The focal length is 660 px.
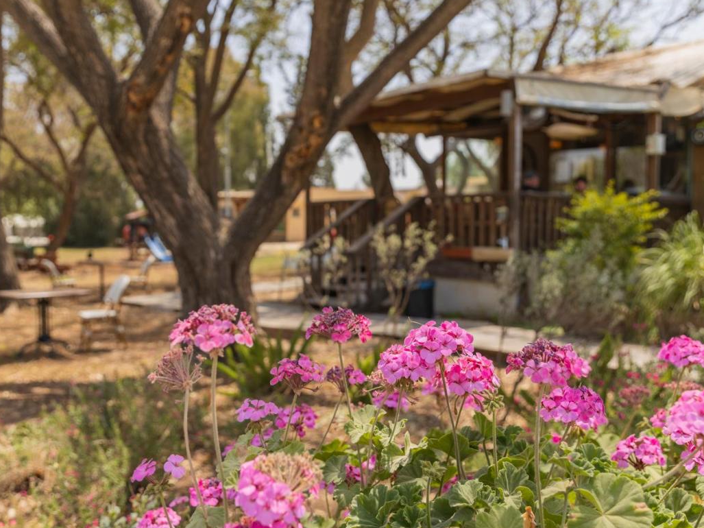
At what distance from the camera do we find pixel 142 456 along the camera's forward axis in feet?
14.1

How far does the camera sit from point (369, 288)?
1069cm

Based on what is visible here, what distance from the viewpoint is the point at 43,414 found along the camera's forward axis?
5.36 metres

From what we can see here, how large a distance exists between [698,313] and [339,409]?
15.3ft

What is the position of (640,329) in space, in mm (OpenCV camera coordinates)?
(3227, 733, 7443)

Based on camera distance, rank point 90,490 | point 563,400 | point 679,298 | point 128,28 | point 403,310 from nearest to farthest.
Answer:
point 563,400 < point 90,490 < point 679,298 < point 403,310 < point 128,28

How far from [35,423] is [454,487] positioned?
5.10 metres

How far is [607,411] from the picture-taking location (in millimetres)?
4119

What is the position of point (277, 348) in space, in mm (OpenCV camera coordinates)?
(-662, 749, 5842)

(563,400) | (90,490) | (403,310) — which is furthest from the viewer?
(403,310)

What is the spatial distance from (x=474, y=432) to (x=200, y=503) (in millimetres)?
924

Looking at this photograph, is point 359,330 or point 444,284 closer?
point 359,330

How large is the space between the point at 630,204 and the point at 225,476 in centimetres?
903

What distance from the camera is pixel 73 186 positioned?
20.9 meters

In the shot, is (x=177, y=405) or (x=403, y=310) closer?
(x=177, y=405)

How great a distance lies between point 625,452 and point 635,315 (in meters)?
6.91

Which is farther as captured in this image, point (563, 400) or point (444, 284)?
point (444, 284)

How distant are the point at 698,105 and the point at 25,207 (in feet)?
155

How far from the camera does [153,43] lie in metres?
5.81

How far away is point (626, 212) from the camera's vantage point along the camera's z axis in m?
9.24

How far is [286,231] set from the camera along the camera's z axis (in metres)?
40.6

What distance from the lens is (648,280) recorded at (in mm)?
8238

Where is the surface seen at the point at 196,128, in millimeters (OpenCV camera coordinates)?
(-3058, -2658, 12822)
